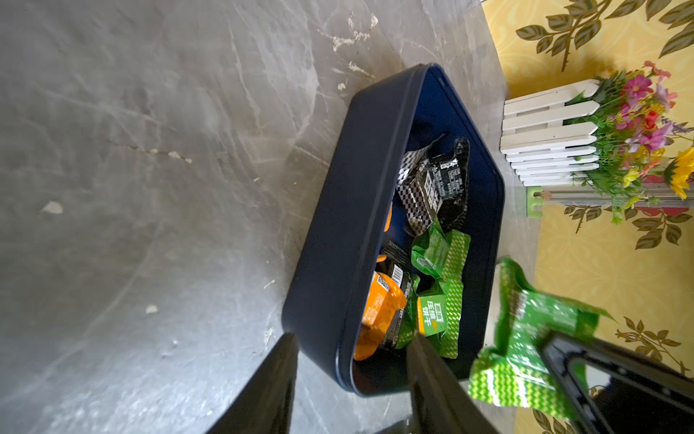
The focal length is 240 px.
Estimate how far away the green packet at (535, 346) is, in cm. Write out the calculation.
Physical span ~ 6.9 cm
Opposite edges: (516, 406), (553, 295)
Apparent span = sqrt((553 - 516)**2 + (406 - 295)**2) = 117 px
Distance from the camera = focal length * physical span / apparent span = 240 * 6.9 / 117 = 14.2 cm
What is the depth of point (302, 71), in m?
0.15
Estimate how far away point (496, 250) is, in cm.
24.8
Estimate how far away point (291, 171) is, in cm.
15.1
